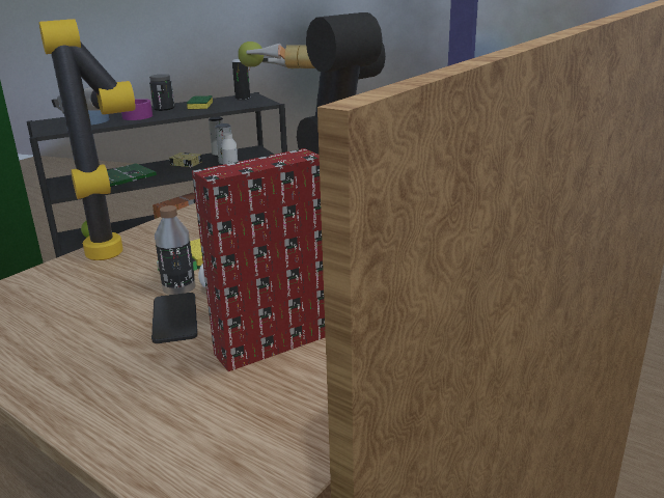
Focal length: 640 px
What is the direct line distance between the phone seen at (x=174, y=317) and the bottle seen at (x=174, y=253)?
Answer: 12.5cm.
What is the direct line distance between the surface at (x=176, y=244) and the box seen at (x=261, y=254)?
Answer: 28.8cm.
What is the direct line distance between the surface at (x=231, y=310) and the surface at (x=203, y=322)?
Answer: 18.8cm.
What is the direct line distance between the surface at (x=184, y=236) and the surface at (x=324, y=72)?
Answer: 46.5cm.
